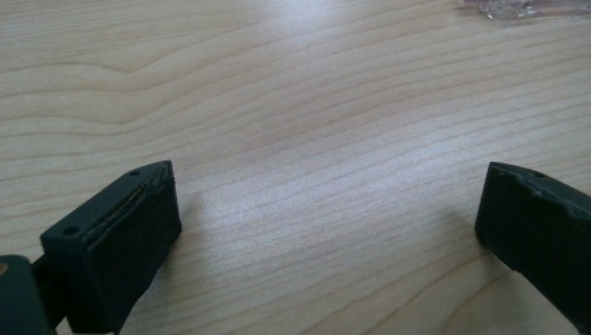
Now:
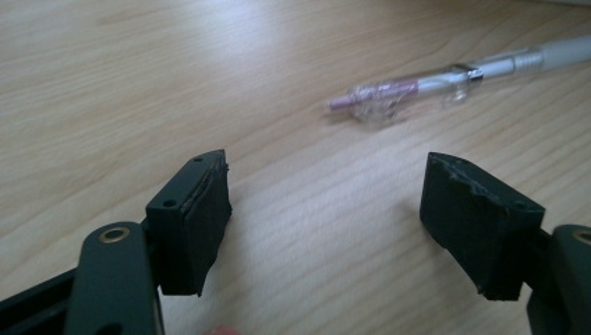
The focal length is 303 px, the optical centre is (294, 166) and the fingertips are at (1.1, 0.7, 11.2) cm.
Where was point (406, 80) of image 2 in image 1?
out of view
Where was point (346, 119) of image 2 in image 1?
[475, 14]
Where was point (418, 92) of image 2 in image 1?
out of view
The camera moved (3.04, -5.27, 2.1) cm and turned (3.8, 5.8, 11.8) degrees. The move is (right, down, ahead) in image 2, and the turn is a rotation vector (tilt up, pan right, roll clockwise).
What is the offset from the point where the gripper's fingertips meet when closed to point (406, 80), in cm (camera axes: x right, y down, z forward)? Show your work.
Same point in image 1: out of view, so can't triangulate
Depth ≈ 12.1 cm
Right of the camera = (x − centre x) × depth / focal length = (406 − 294) × 12.1 / 303 = 4.5 cm
Down from the camera = (y − centre y) × depth / focal length = (80 − 166) × 12.1 / 303 = -3.4 cm
From the fingertips = (right, down, depth) − fingertips = (4.5, -3.4, 12.1) − (1.1, 0.7, 11.2) = (3.4, -4.1, 0.9) cm
Between the fingers? no
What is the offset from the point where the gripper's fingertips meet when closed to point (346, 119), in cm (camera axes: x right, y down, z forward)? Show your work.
Same point in image 1: (475, 14)
Lens distortion: small
Corrected for the turn = (475, 14) rotated by (-3.8, -5.8, -11.8) degrees = (401, 17)
Shift in y = 17 − 119 = -102 px
Pixels from centre = 17 − 166 = -149 px
Depth = (focal length × move down − pixels from centre × move ahead) / shift = (303 × (-5.27) − (-149) × 2.1) / (-102) = (-1596.81 − (-312.9)) / (-102) = -1283.91 / (-102) = 12.6 cm
Right of the camera = (x − centre x) × depth / focal length = (346 − 294) × 12.6 / 303 = 2.2 cm
Down from the camera = (y − centre y) × depth / focal length = (119 − 166) × 12.6 / 303 = -2.0 cm
From the fingertips = (right, down, depth) − fingertips = (2.2, -2.0, 12.6) − (1.1, 0.7, 11.2) = (1.1, -2.7, 1.4) cm
Between the fingers? no
